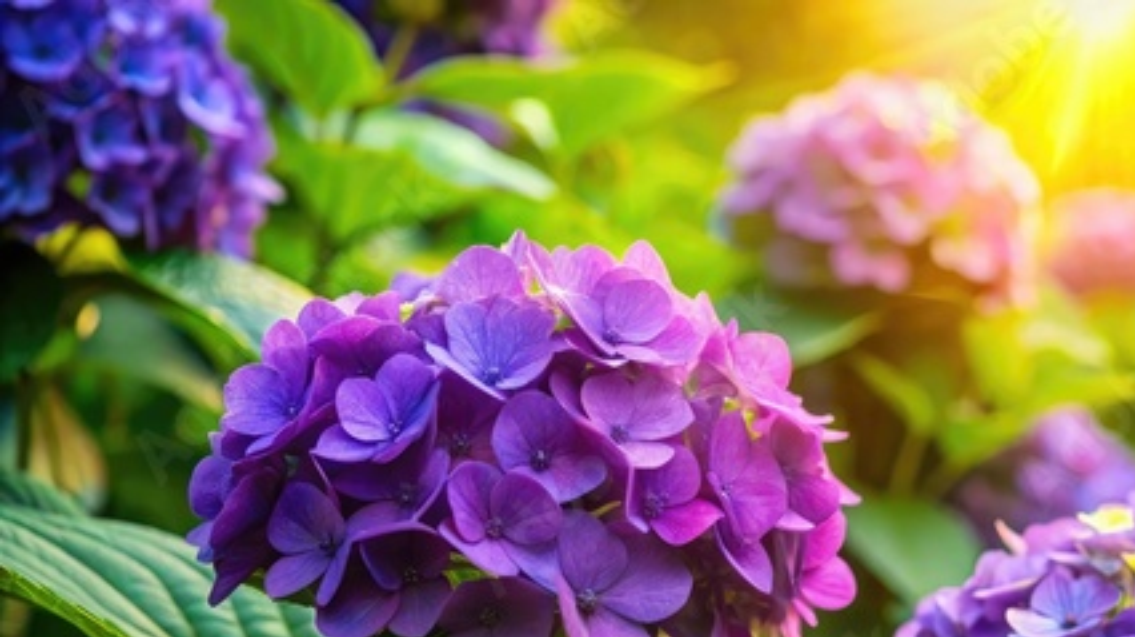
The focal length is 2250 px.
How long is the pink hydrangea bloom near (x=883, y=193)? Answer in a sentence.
The longest measurement of the pink hydrangea bloom near (x=883, y=193) is around 14.7 cm.
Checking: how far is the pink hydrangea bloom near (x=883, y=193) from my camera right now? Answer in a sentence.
The distance from the camera to the pink hydrangea bloom near (x=883, y=193) is 105.3 cm.
